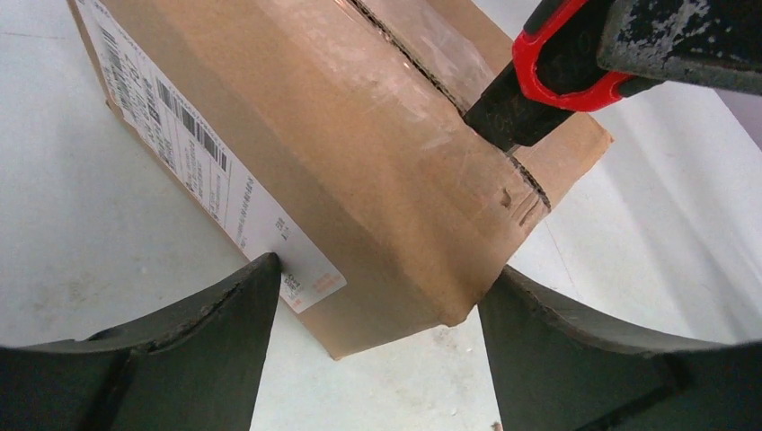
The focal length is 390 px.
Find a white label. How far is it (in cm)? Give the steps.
Pixel: (160, 112)
Opposite edges: (88, 32), (322, 298)
Apparent span = sqrt((322 - 88)**2 + (298 - 32)**2) = 354 px
Physical span ~ 13.0 cm
Distance from the camera = focal length * physical span / apparent span = 390 * 13.0 / 354 = 14.3 cm
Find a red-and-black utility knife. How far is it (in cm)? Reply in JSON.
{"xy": [598, 48], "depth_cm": 7.6}
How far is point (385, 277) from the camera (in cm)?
10.1
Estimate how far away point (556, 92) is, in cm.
9.0
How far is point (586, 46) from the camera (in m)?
0.081
